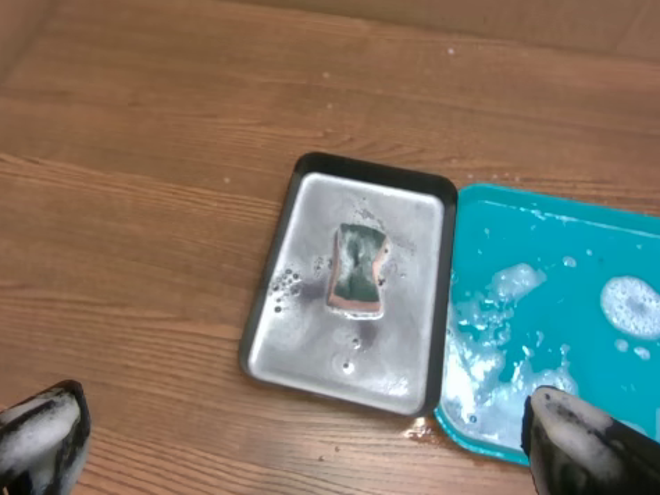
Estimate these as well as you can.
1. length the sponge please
approx. 9.3 cm
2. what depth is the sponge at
approx. 47.9 cm
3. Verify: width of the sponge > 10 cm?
no
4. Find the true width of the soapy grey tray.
approx. 19.3 cm
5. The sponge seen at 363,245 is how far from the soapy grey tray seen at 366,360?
approx. 11.9 cm
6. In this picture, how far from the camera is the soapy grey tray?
approx. 44.1 cm
